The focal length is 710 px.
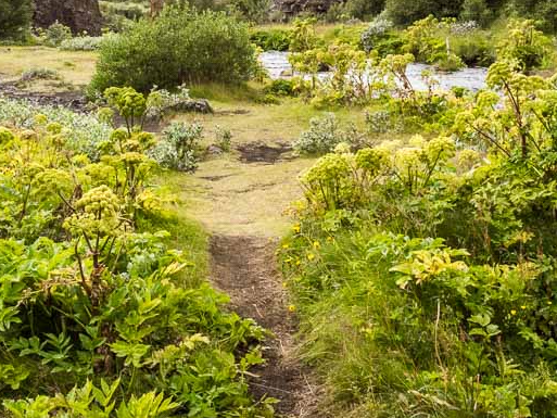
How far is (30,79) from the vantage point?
18.6 m

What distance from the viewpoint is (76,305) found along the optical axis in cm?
459

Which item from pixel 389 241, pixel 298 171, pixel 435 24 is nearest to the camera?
pixel 389 241

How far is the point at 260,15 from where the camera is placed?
252 ft

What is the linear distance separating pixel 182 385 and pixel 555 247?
325 centimetres

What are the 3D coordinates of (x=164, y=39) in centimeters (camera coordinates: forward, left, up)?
(1676, 274, 410)

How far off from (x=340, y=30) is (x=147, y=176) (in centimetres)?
4005

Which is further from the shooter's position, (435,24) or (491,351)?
(435,24)

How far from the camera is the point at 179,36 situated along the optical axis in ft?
55.7

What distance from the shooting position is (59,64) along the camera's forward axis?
896 inches

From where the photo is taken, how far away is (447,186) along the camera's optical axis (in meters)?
6.53

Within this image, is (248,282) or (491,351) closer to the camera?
(491,351)

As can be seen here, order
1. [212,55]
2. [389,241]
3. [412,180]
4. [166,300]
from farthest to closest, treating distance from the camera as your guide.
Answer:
[212,55]
[412,180]
[389,241]
[166,300]

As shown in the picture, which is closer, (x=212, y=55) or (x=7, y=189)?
(x=7, y=189)

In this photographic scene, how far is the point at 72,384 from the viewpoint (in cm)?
430

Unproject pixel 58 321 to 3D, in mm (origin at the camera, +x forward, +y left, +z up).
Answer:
(4789, 1423, -707)

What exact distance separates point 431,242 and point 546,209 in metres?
1.26

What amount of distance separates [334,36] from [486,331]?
41235 mm

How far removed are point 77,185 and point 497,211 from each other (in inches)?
134

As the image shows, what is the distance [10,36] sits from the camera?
37.3m

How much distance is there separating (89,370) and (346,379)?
181 centimetres

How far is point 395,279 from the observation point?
5524 mm

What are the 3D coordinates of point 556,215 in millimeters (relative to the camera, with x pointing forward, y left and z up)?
(5928, -2330, -41)
